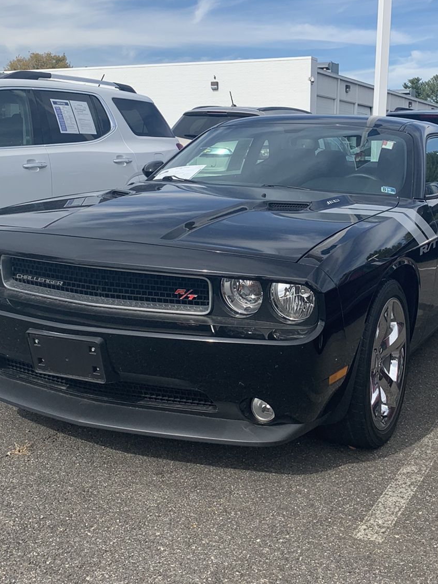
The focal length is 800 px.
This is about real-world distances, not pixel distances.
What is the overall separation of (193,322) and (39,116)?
13.5 feet

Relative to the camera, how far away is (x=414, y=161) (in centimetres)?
434

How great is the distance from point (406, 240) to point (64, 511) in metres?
1.88

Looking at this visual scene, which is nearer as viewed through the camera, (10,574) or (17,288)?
(10,574)

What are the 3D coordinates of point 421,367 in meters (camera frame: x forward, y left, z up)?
(4.78, -1.22, -0.45)

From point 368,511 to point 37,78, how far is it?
526cm

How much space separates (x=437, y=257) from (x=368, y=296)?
1207 millimetres

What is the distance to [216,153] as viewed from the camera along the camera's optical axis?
4.73 metres

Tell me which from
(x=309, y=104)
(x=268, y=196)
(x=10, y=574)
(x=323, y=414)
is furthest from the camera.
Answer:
(x=309, y=104)

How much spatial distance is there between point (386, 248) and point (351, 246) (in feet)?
1.07

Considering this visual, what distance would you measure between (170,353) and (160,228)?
595 millimetres

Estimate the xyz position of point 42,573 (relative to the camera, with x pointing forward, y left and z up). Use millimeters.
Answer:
(2555, 542, -869)

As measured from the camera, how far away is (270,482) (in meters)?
3.15

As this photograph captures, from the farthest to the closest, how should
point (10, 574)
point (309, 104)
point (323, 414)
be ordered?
point (309, 104), point (323, 414), point (10, 574)

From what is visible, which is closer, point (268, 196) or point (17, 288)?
point (17, 288)

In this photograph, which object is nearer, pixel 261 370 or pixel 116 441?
pixel 261 370

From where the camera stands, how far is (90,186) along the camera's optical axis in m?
6.77

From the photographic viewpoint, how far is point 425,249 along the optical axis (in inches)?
155

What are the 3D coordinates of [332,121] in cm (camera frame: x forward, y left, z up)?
(461, -66, 100)

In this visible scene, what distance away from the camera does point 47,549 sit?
269 centimetres

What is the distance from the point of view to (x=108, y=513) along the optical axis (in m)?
2.92

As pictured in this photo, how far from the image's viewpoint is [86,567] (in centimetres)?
259

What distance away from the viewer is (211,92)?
30.9 meters
